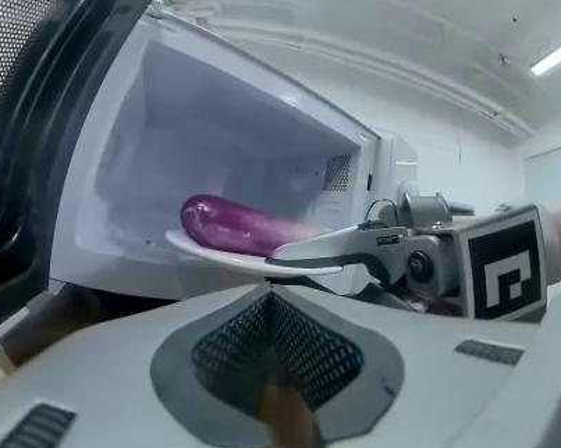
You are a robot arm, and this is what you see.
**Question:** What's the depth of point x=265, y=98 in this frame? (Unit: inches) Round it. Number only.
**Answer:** 7

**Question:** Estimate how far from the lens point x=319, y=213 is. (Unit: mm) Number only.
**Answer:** 313

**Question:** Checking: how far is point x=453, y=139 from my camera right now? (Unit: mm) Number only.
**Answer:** 2290

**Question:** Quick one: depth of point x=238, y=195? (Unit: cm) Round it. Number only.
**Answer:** 44

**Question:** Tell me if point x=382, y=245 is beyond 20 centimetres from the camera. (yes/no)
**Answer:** no

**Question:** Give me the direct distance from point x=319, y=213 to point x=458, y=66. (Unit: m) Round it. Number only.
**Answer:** 3.31

